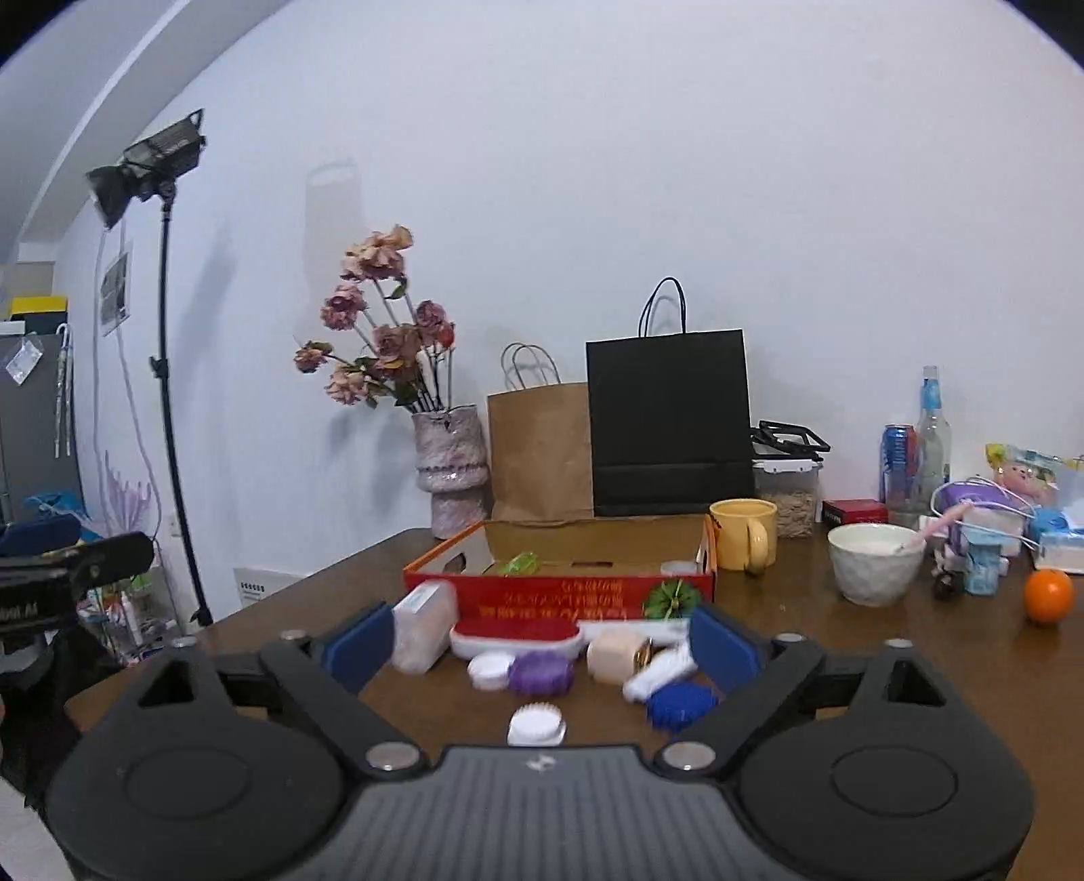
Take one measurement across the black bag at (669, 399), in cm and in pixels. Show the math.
True size ≈ 25.3 cm
Endpoints: (588, 404), (749, 396)
Apparent size = sqrt((749 - 588)^2 + (404 - 396)^2) = 161 px
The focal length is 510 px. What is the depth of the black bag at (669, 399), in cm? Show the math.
Distance from the camera = focal length * true size / apparent size = 510 * 25.3 / 161 = 80.1 cm
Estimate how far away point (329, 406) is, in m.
1.121
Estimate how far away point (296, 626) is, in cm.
57.5
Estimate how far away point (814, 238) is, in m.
0.708
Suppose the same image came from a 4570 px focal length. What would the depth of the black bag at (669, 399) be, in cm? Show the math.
Distance from the camera = focal length * true size / apparent size = 4570 * 25.3 / 161 = 718.1 cm
